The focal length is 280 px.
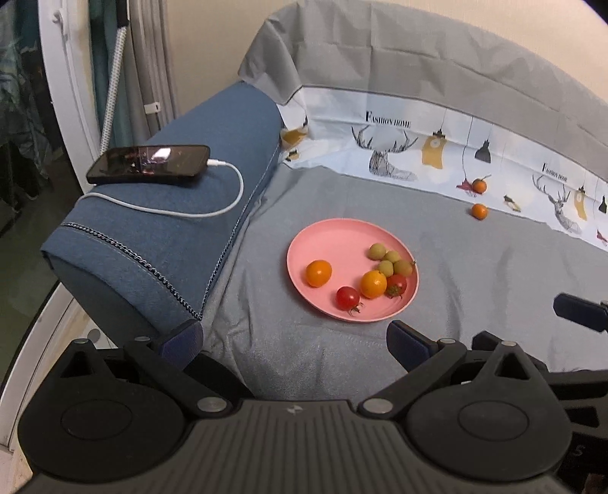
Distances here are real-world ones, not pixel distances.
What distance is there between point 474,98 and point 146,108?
92.9 centimetres

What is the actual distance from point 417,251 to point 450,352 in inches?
16.32

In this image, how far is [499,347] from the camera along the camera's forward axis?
0.08 m

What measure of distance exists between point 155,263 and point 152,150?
17.4 centimetres

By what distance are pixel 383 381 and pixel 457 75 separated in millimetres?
730

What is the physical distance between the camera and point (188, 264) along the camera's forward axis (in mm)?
288

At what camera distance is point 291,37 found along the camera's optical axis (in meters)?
0.57

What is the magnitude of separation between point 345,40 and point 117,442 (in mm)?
789

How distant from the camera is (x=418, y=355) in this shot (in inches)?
4.11

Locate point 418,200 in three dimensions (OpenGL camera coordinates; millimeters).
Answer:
(267, 118, -575)

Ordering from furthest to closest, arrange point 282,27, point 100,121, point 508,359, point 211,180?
point 100,121, point 282,27, point 211,180, point 508,359

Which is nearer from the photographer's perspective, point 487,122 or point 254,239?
point 254,239

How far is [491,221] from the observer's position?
1.765 ft

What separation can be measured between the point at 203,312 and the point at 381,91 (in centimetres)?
65.6

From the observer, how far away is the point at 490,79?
1.718 ft

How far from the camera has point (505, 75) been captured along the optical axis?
19.75 inches

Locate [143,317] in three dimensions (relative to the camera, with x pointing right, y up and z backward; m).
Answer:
(-0.144, -0.059, -0.232)

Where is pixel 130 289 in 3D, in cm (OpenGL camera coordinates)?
(-14.8, -3.2, -22.1)

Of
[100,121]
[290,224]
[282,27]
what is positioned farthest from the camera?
[100,121]

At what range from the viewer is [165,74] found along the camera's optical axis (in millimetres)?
789

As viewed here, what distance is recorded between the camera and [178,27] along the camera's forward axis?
705 millimetres

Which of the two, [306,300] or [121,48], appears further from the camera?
[121,48]

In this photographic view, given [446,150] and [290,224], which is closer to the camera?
[290,224]
